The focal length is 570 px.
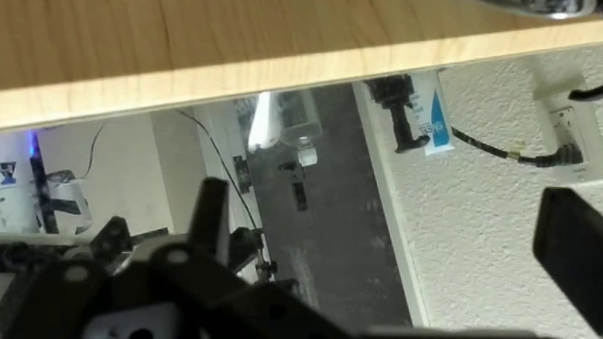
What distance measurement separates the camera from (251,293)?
9.7 centimetres

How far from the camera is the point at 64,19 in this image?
0.205 metres

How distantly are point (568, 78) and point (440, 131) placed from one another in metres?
0.160

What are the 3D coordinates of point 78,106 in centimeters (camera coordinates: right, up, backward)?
(-8.5, 2.4, -21.2)

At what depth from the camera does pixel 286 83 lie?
25.4 cm

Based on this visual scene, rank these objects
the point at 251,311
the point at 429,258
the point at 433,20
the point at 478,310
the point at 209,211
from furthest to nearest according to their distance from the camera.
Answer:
the point at 429,258, the point at 478,310, the point at 433,20, the point at 209,211, the point at 251,311

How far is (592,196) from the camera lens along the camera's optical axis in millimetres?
674

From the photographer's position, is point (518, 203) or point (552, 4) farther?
point (518, 203)

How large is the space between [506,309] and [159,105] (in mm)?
725

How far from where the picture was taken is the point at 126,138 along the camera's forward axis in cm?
219.9

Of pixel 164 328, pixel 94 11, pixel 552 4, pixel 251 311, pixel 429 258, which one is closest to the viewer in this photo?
pixel 251 311

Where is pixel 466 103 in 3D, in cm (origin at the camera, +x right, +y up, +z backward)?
(23.3, 9.5, -81.0)

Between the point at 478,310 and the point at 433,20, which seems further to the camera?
the point at 478,310

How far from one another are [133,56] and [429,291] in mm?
851

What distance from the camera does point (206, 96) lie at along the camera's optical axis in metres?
0.238

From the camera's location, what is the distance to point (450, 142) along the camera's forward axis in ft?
2.178

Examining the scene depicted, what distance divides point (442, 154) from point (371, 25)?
64.0 cm

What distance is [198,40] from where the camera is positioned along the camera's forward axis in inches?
8.92

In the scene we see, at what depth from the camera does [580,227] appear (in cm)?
14.2

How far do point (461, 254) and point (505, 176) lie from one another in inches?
6.53

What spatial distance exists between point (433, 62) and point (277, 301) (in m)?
0.226

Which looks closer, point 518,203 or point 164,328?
point 164,328

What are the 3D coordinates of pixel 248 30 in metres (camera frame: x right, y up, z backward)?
(-0.023, 0.059, -0.237)
